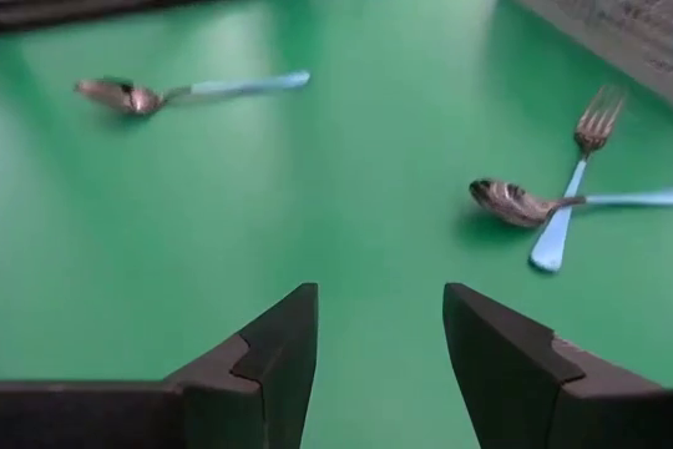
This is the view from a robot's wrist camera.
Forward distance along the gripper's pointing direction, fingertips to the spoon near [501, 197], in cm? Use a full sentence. To be level with the spoon near [501, 197], the gripper must still advance 16.0 cm.
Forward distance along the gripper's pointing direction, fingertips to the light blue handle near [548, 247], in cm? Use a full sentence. To be level with the light blue handle near [548, 247], the gripper must still advance 15.0 cm.
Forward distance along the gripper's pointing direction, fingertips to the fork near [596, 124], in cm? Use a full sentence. To be level with the fork near [596, 124], the gripper must still advance 25.8 cm.
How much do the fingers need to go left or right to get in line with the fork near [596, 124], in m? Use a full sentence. To be in line with the fork near [596, 124], the fingertips should slide 0.205 m right.
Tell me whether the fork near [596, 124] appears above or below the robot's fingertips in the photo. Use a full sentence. In the photo, the fork near [596, 124] is above the robot's fingertips.
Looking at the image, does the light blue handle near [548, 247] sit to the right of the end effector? Yes
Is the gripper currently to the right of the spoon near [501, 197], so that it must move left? No
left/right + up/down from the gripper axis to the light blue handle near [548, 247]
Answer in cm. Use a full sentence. To center the light blue handle near [548, 247] on the tool axis, the gripper moves 12.5 cm right and 5.1 cm down.
